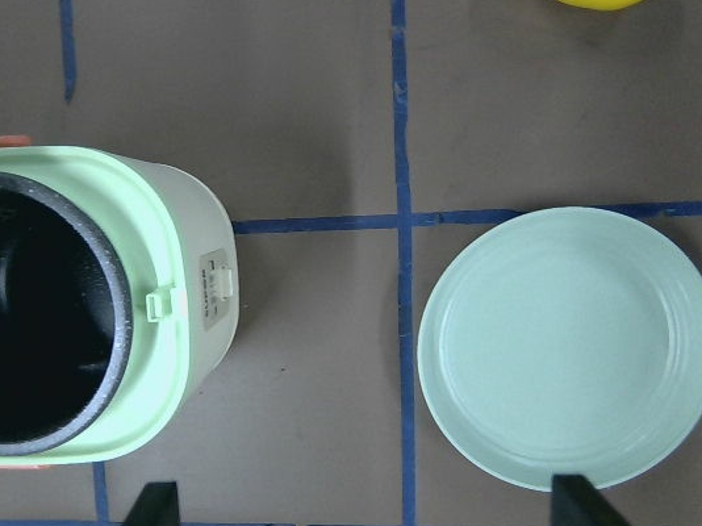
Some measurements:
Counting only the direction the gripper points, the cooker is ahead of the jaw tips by 25.5 cm.
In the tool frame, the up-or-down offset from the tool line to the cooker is 0.9 cm up.
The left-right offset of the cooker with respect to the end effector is 20.2 cm left.
